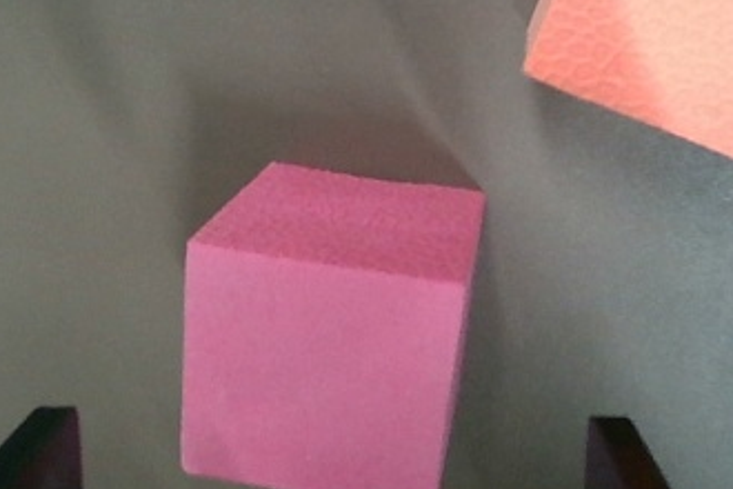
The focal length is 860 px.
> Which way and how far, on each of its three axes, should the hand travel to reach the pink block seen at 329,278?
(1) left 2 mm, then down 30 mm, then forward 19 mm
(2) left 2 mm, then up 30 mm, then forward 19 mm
2
